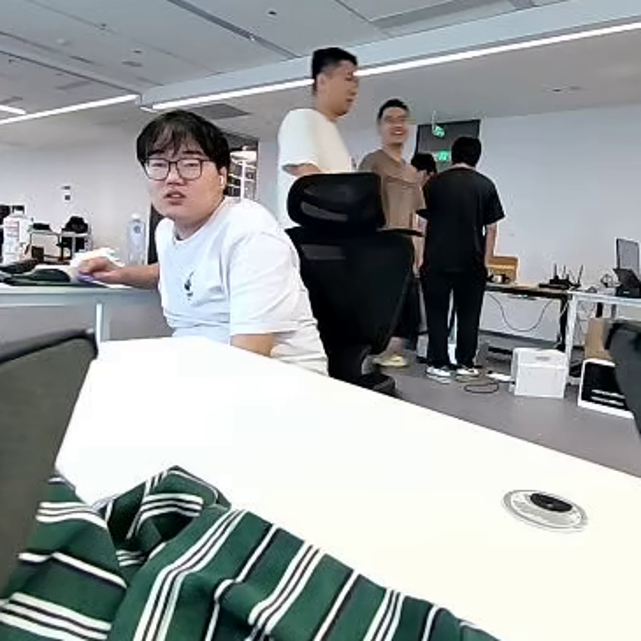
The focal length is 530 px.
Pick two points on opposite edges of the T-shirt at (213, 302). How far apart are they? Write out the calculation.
Actual size: about 31.7 cm
Edges: (165, 316), (299, 278)
Size in the image = sqrt((299 - 165)^2 + (316 - 278)^2) = 139 px
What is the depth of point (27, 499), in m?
0.07
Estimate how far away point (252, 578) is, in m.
0.24
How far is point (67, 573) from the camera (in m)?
0.22
